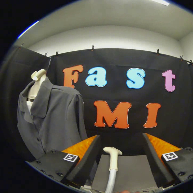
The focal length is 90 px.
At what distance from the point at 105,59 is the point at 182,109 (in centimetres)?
118.5

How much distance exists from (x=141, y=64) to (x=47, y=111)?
1.008 metres

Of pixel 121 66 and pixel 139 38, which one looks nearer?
pixel 121 66

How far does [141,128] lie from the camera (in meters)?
0.814

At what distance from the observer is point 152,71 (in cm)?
80.9

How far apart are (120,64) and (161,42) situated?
1400mm

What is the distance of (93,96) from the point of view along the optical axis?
3.145 feet

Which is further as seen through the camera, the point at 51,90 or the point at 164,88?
the point at 164,88

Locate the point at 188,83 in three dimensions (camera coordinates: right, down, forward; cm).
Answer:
(118.5, -23.6, 66.2)

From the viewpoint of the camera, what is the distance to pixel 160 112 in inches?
30.09

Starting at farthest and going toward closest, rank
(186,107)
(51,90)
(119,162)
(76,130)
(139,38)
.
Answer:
(139,38)
(186,107)
(119,162)
(51,90)
(76,130)

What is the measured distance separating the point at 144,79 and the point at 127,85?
19.8 cm

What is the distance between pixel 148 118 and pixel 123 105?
33.2 cm

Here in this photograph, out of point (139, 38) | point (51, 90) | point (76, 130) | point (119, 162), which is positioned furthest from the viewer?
point (139, 38)

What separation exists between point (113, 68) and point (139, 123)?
756 mm

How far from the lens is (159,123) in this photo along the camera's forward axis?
2.491 feet

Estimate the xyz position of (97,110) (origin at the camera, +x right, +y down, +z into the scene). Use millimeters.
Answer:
(4, 169, 942)

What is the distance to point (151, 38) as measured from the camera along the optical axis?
116.8 cm

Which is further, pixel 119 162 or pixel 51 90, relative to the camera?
pixel 119 162

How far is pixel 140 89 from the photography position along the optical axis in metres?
0.836

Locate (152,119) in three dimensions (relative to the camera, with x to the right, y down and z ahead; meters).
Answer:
(0.603, 0.293, 0.785)

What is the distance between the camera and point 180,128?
0.663 meters

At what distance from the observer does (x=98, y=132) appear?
93.8cm
